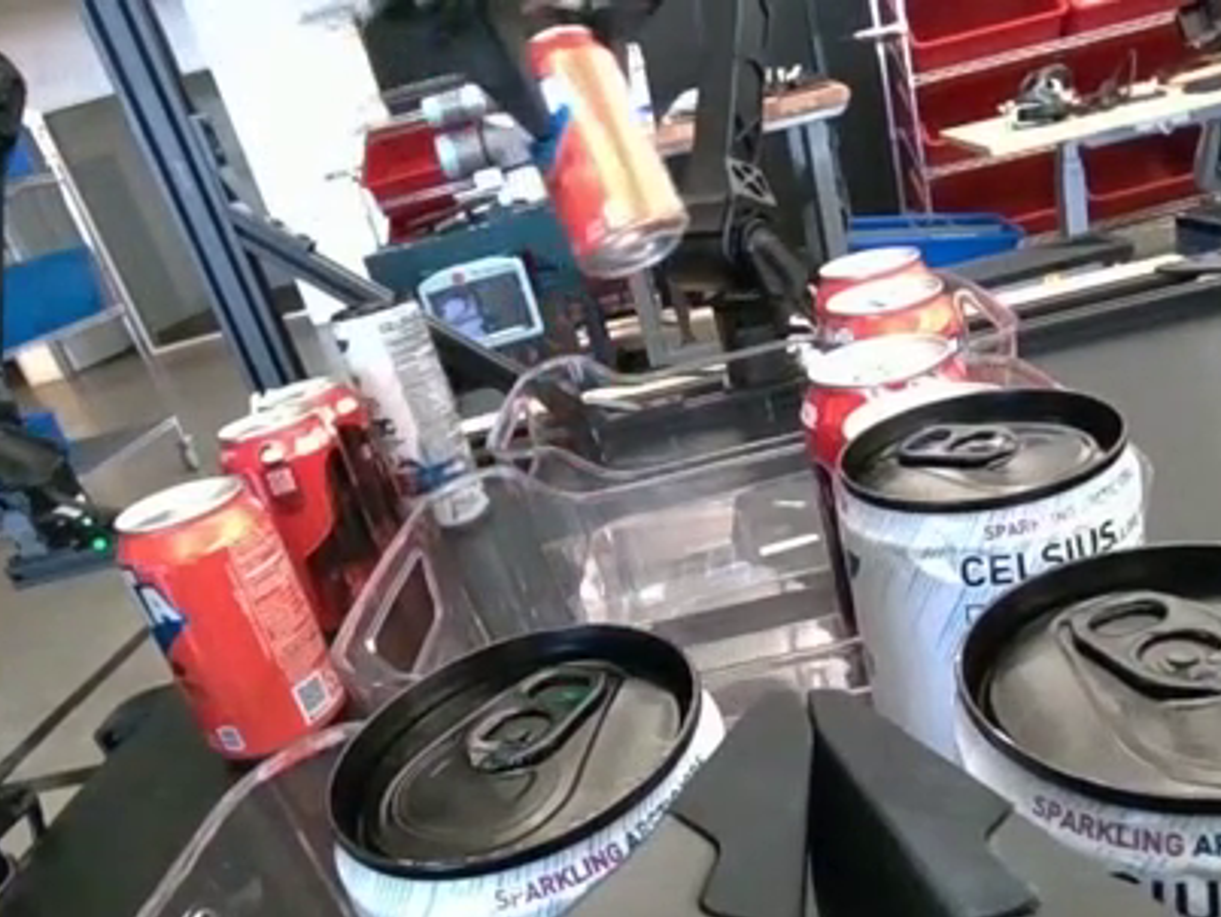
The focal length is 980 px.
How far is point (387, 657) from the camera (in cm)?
34.2
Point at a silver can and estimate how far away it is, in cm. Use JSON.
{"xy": [994, 481], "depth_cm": 17.5}
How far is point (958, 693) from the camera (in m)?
0.121
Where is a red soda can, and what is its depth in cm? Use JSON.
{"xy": [608, 183], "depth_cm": 52.1}
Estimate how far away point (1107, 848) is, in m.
0.102
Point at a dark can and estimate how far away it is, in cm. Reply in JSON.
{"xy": [1216, 727], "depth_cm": 10.9}
